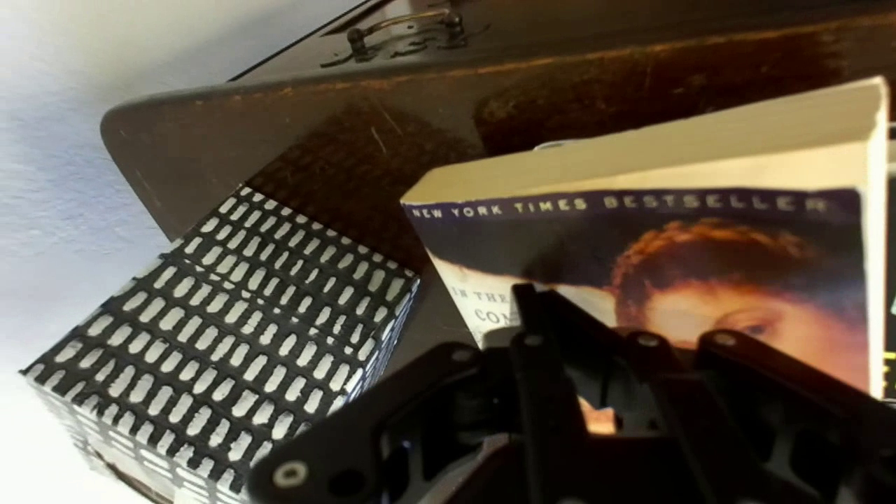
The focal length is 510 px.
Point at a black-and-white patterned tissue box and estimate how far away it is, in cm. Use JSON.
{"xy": [243, 337], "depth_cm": 22.9}
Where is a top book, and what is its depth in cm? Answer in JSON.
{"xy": [698, 222], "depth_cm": 12.6}
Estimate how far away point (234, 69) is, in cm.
67.6
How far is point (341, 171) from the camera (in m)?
0.25
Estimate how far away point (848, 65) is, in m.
0.15
